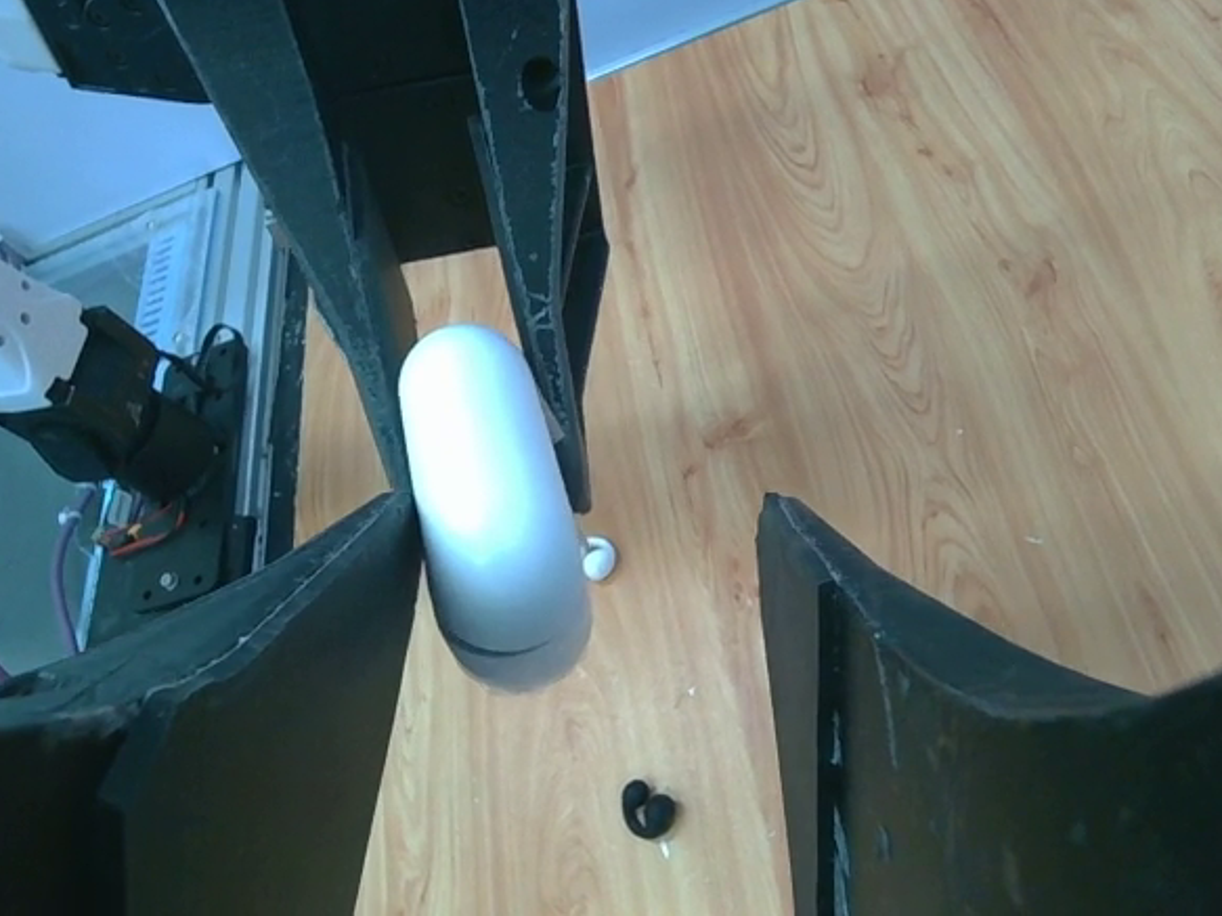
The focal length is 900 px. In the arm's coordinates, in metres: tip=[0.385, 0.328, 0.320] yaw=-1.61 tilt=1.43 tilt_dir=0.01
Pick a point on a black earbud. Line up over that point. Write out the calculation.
Black earbud: pixel (652, 810)
Where the gripper would land: (579, 516)
Offset right in the image ≈ -0.072 m, after correcting for the viewing angle (in raw pixels, the point is right of the landing spot)
Offset up in the image ≈ -0.008 m
Image right, in the arm's axes = (cos(yaw), sin(yaw)) = (cos(-1.61), sin(-1.61)) = (-0.039, -0.999)
Image up, in the arm's axes = (-sin(yaw), cos(yaw)) = (0.999, -0.039)
Move = offset right * image right + offset up * image up = -0.072 * (-0.039, -0.999) + (-0.008) * (0.999, -0.039) = (-0.005, 0.072) m
Goal = tip + move = (0.385, 0.328) + (-0.005, 0.072) = (0.380, 0.400) m
Length of the move = sqrt((-0.005)^2 + 0.072^2) = 0.072 m
Lined up to begin with (within 0.02 m)? 0.072 >= 0.02, so no
